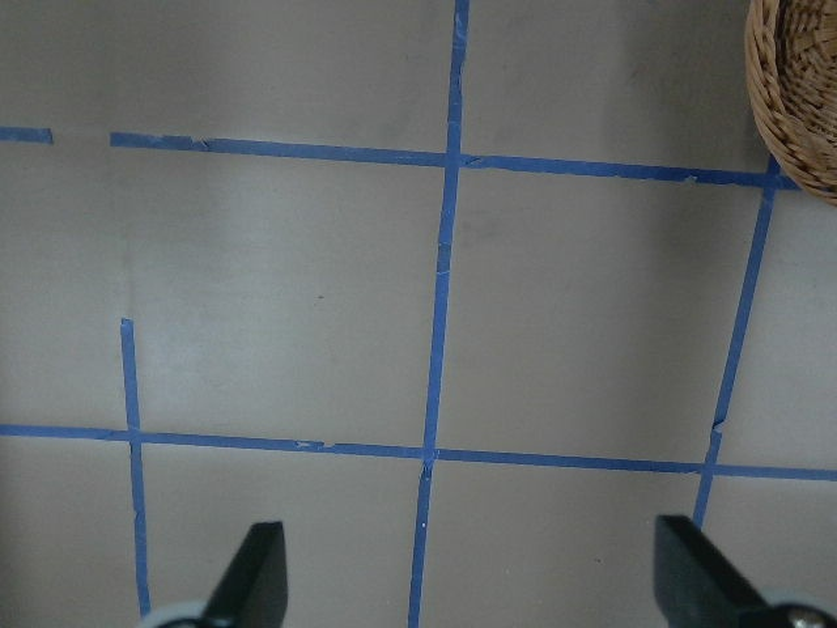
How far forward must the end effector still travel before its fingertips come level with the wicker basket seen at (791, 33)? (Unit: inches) around 10.7 in
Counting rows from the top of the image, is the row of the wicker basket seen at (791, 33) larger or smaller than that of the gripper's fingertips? smaller
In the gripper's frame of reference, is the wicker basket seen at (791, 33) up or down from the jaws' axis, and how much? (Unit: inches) up by 8.6 in
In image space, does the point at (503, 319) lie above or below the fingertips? above
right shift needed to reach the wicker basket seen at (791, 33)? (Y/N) Y
